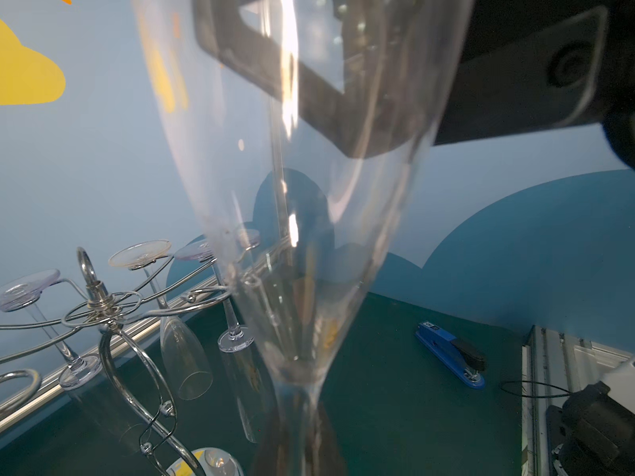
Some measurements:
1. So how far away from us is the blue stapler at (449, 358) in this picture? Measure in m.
0.53
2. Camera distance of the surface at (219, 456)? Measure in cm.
36
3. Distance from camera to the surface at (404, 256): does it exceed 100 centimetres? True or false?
false
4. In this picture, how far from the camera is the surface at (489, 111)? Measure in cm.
8
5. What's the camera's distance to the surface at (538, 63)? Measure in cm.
7
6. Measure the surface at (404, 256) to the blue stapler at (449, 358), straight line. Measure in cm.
28
